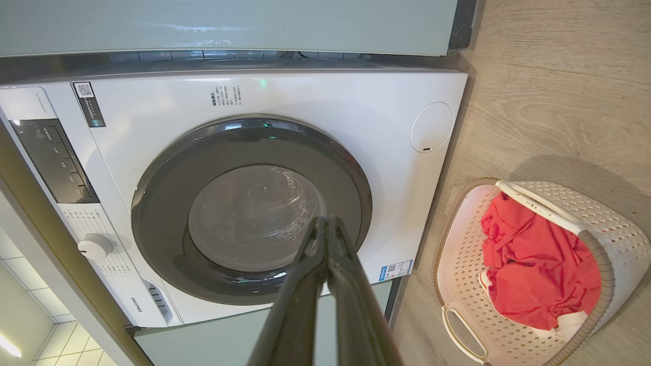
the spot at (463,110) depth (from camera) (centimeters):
57
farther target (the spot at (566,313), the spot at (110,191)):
spot at (110,191)
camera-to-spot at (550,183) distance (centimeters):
38
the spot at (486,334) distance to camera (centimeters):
42
